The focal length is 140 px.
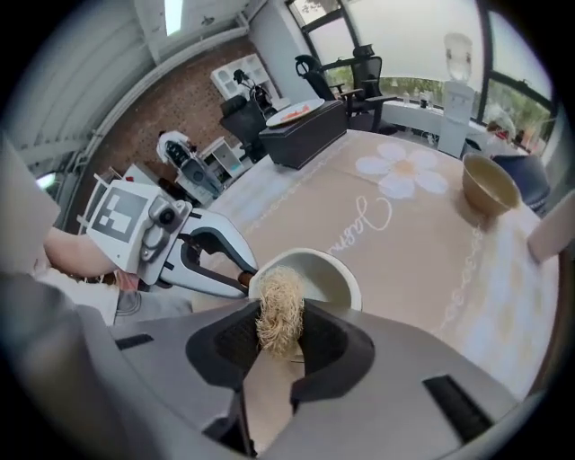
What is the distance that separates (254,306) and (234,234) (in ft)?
0.30

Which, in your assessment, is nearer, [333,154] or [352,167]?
[352,167]

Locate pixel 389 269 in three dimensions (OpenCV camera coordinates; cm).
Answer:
(12.6, 4.5, 13.5)

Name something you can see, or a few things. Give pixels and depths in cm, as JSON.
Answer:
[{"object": "straw-coloured scrubber", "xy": [281, 296], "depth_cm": 9.0}]

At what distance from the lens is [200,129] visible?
2078mm

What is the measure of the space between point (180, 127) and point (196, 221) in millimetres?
3248

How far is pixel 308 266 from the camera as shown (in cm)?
11.9

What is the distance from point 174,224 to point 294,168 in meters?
0.29

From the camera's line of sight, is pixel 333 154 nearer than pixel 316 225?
No

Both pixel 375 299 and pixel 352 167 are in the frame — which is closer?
pixel 375 299

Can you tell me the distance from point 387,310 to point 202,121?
3434mm

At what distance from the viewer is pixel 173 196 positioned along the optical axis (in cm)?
220.6

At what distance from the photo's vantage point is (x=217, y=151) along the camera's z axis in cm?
222.7

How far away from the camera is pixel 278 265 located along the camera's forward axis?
0.13m

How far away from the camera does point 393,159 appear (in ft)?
0.69

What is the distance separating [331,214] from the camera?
0.21 m

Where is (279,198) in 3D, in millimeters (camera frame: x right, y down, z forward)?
(-9, -74, 286)

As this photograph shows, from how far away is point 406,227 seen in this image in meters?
0.15
